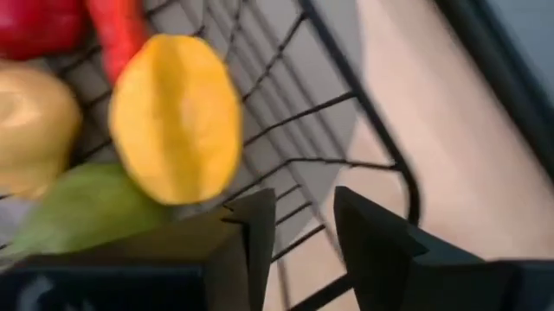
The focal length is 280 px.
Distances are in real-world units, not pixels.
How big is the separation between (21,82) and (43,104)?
14 millimetres

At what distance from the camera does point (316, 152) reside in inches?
8.48

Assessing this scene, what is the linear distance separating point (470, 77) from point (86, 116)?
0.287m

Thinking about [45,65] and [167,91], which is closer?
[167,91]

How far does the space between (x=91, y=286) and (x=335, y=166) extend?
0.194 m

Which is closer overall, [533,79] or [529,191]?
[533,79]

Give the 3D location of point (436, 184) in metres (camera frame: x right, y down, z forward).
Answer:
(0.128, 0.023, 0.223)

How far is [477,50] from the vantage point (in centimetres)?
20.1

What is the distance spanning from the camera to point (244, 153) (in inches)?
8.37

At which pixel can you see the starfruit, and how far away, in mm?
(175, 117), 144 mm

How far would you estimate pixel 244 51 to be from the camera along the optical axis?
20.2 centimetres

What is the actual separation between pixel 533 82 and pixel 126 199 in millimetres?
279

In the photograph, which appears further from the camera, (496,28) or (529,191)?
(529,191)

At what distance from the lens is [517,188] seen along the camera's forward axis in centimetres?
22.6

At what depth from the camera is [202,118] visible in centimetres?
14.8

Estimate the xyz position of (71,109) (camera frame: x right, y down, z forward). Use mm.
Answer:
(-124, -28, 166)

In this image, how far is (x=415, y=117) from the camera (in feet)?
0.706

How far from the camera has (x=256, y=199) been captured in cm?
8.5
